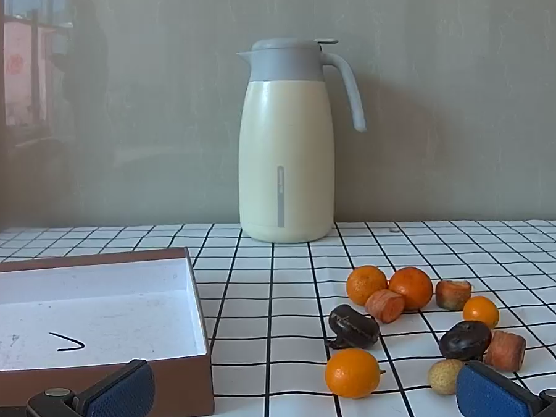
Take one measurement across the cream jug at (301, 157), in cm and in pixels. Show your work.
Real size ≈ 27.1 cm
Opposite edges: (301, 242), (302, 39)
Apparent size = √((302 − 301)² + (242 − 39)²) = 203 px
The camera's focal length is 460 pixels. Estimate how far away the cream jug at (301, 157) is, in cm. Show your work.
Depth = focal length × real size / apparent size = 460 × 27.1 / 203 = 61.4 cm
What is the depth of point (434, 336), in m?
0.388
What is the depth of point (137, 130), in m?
0.691
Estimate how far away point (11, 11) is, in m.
0.607
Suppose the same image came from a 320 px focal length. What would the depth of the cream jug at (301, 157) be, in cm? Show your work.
Depth = focal length × real size / apparent size = 320 × 27.1 / 203 = 42.7 cm
